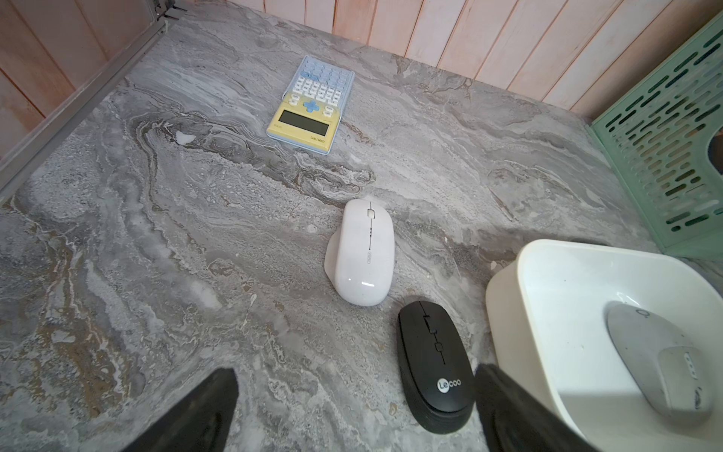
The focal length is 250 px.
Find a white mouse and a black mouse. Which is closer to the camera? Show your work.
White mouse: pixel (362, 251), depth: about 23.7 cm
Black mouse: pixel (434, 364), depth: about 20.6 cm
Comparison: 20.6 < 23.7
Answer: black mouse
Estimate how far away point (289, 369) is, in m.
0.207
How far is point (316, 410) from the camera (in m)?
0.198
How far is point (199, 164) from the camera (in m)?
0.276
